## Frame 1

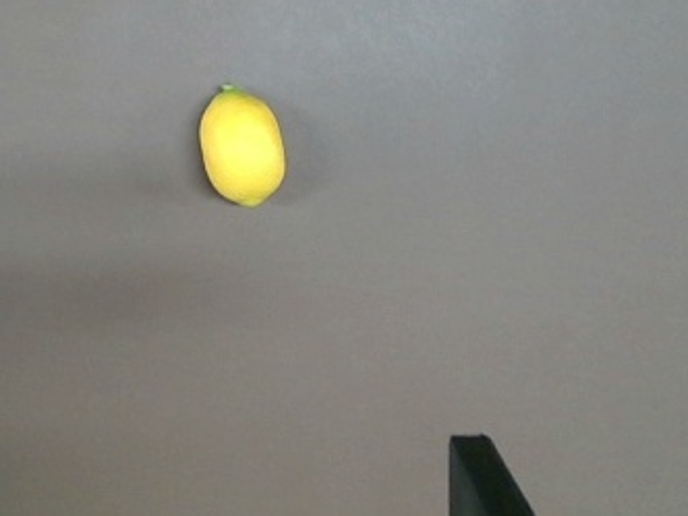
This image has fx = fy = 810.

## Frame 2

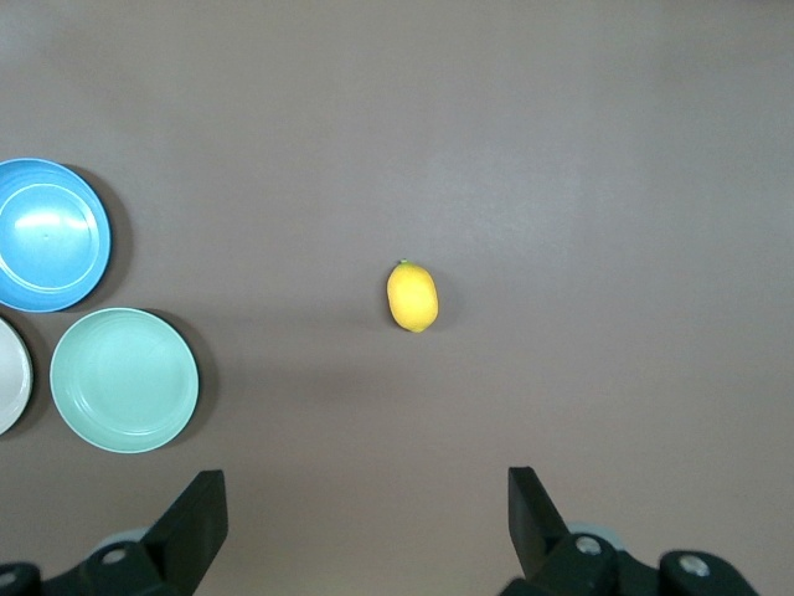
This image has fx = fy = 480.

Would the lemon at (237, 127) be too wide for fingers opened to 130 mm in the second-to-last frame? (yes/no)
No
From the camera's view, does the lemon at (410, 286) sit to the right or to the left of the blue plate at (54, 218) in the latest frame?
Right
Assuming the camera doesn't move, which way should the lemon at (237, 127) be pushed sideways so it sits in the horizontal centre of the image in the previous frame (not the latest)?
Right
